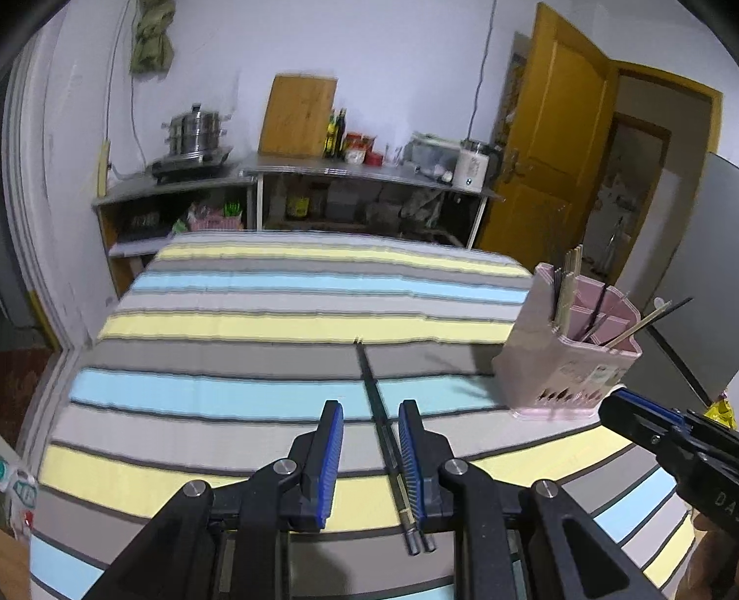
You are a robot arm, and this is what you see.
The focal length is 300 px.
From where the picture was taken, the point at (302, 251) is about 515 millimeters away.
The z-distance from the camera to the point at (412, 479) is 75 millimeters.
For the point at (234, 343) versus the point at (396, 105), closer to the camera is the point at (234, 343).
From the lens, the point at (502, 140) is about 1455 millimeters away.
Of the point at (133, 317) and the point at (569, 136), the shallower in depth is the point at (133, 317).
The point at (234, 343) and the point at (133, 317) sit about 164 millimeters from each other.
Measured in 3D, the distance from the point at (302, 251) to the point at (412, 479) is 478 millimeters.
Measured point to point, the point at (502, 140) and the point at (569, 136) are 427 millimeters apart.
